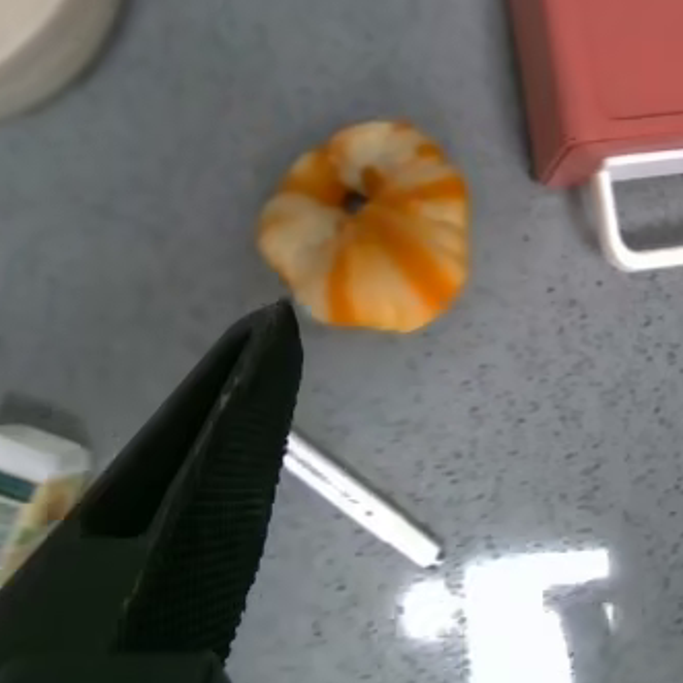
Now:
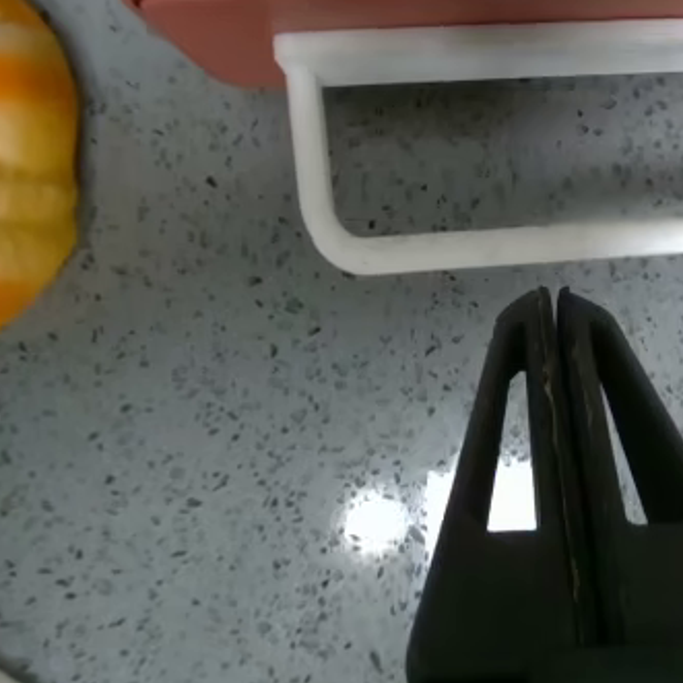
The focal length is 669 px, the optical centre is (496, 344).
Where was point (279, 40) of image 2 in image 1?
[607, 161]
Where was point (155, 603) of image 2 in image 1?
[500, 484]
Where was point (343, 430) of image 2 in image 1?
[601, 372]
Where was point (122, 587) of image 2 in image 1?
[482, 474]
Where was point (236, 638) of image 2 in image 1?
[547, 504]
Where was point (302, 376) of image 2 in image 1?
[578, 343]
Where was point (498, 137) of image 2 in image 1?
[672, 205]
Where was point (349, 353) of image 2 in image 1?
[602, 328]
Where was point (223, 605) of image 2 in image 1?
[539, 483]
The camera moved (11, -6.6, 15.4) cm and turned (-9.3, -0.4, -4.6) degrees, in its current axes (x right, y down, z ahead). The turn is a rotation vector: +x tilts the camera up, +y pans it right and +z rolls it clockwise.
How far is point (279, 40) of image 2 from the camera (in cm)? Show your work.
Same point in image 1: (607, 161)
Lens distortion: small
Corrected for the turn = (607, 161) rotated by (9.3, 0.4, 4.6) degrees = (638, 48)
Shift in x = 638 − 279 = 359 px
Pixels from centre = 638 − 496 = 142 px
Depth = (focal length × move right − pixels from centre × move ahead) / shift = (669 × 11 − 142 × 15.4) / 359 = (7359 − 2186.8) / 359 = 5172.2 / 359 = 14.4 cm
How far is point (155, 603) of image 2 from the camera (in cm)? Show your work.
Same point in image 1: (500, 484)
Lens distortion: small
Corrected for the turn = (500, 484) rotated by (9.3, 0.4, 4.6) degrees = (498, 374)
Shift in x = 498 − 155 = 343 px
Pixels from centre = 498 − 496 = 2 px
Depth = (focal length × move right − pixels from centre × move ahead) / shift = (669 × 11 − 2 × 15.4) / 343 = (7359 − 30.8) / 343 = 7328.2 / 343 = 21.4 cm
